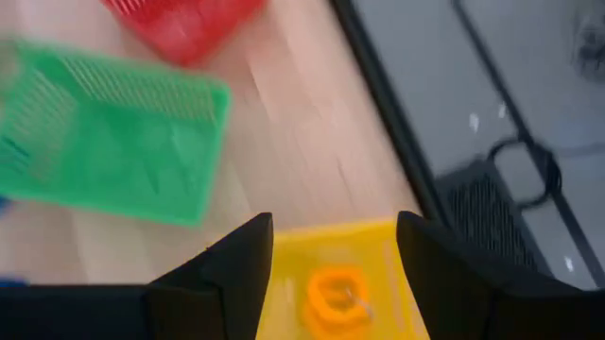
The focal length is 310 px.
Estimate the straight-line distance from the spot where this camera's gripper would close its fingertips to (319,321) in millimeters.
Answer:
173

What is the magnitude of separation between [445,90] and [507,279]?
1.47m

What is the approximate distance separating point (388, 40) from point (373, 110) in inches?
47.04

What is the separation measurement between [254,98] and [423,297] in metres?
0.26

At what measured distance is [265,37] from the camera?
0.33 m

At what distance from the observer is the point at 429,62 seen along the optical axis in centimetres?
137.0

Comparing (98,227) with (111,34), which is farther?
(111,34)

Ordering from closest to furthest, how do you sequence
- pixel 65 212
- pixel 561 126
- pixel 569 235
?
pixel 65 212 < pixel 569 235 < pixel 561 126

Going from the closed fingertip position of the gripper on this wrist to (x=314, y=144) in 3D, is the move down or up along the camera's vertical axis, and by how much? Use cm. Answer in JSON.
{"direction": "up", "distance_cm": 4.7}

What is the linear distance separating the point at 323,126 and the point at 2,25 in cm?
31.6

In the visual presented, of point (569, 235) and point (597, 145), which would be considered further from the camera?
point (597, 145)

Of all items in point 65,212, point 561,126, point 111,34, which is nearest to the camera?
point 65,212

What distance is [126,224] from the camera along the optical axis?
261 mm

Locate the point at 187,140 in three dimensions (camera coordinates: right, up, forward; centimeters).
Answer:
(-10.9, 3.0, 28.5)

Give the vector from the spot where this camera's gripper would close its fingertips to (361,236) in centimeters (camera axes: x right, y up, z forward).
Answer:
(3.9, -3.7, 15.4)

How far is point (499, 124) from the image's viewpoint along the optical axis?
1.35 metres

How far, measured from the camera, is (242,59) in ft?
1.04

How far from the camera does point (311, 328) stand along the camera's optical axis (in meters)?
0.26

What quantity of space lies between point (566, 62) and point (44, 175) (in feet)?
6.83

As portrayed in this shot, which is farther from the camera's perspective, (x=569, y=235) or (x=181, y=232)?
(x=569, y=235)

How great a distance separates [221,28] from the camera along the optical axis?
29.6 cm

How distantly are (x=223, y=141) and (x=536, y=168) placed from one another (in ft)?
4.96

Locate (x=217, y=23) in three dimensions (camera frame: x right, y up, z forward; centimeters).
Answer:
(-9.0, 15.6, 31.7)

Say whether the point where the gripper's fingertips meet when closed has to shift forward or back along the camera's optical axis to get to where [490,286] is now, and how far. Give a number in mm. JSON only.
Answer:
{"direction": "back", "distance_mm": 50}

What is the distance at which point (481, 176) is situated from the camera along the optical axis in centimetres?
65.3

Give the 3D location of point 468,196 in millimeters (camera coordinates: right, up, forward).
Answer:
(345, -52, 635)

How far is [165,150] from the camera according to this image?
0.921 ft
